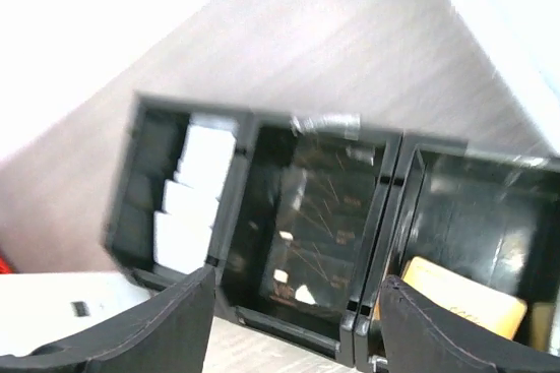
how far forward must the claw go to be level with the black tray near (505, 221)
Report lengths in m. approximately 0.123 metres
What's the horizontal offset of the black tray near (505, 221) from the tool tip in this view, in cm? right: 16.0 centimetres
